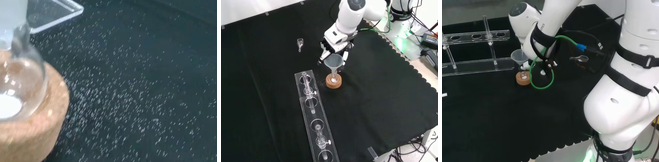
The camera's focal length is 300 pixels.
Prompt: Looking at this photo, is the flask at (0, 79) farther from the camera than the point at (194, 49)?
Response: Nope

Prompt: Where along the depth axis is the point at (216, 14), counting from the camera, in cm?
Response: 53.2 centimeters

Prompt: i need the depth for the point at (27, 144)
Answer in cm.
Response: 14.9 centimeters

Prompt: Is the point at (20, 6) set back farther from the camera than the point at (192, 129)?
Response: Nope

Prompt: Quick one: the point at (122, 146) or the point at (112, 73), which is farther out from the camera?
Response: The point at (112, 73)

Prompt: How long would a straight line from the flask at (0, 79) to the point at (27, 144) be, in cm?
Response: 3.5 centimeters

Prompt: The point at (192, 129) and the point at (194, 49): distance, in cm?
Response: 16.1 centimeters

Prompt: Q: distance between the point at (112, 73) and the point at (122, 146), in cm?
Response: 8.5 centimeters

